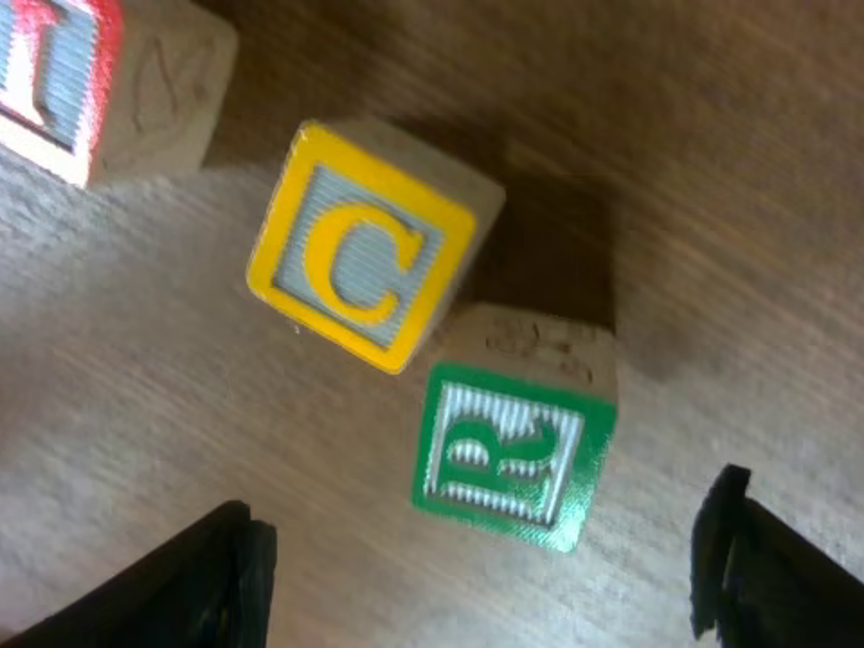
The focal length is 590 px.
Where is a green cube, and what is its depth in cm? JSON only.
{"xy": [519, 420], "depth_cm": 9.2}
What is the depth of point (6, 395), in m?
0.16
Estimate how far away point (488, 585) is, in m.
0.14
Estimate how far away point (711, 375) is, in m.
0.11
